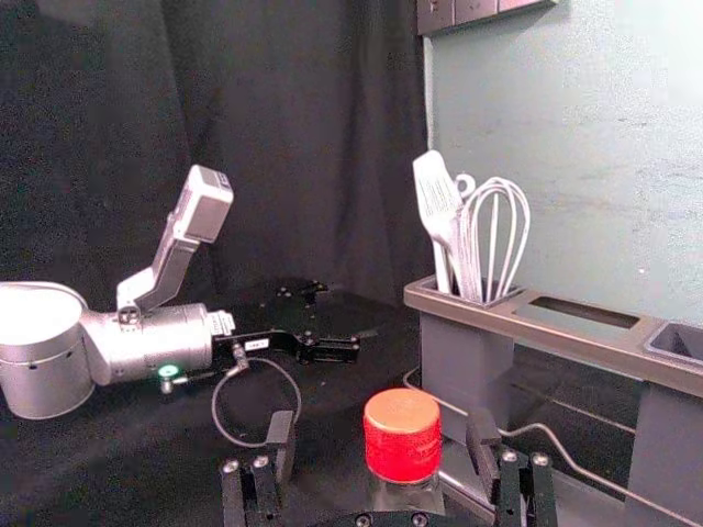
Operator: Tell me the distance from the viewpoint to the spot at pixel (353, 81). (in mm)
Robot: 850 mm.
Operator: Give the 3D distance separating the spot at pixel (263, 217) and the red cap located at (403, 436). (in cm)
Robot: Looks like 74.2 cm.
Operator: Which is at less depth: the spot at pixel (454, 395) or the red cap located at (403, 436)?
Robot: The red cap located at (403, 436), it seems.
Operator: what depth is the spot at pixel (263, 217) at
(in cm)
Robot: That's 85.4 cm.
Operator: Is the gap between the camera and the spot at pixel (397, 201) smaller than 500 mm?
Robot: No.
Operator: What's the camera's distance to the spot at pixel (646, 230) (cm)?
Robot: Maybe 69.1 cm.
